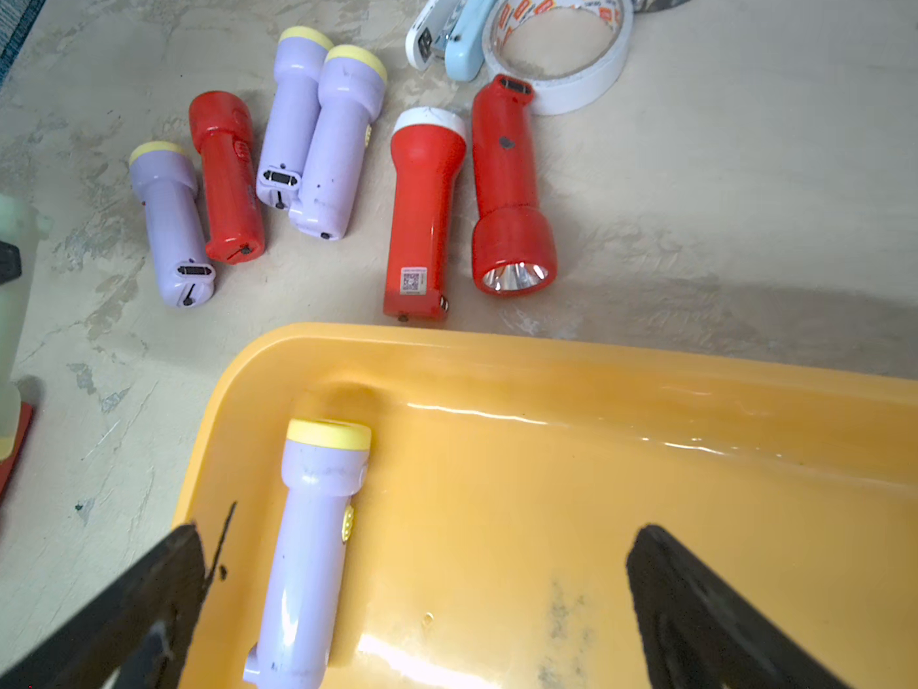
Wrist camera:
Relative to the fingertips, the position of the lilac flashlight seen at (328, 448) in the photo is higher.
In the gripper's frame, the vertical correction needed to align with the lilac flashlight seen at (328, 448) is 0.073 metres down.
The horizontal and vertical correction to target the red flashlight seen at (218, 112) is 0.154 metres left and 0.062 metres up.
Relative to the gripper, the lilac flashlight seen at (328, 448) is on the left.
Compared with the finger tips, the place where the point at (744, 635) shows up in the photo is lower.
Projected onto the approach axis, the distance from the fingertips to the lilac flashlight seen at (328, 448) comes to 0.109 metres.
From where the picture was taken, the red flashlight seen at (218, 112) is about 0.334 metres away.
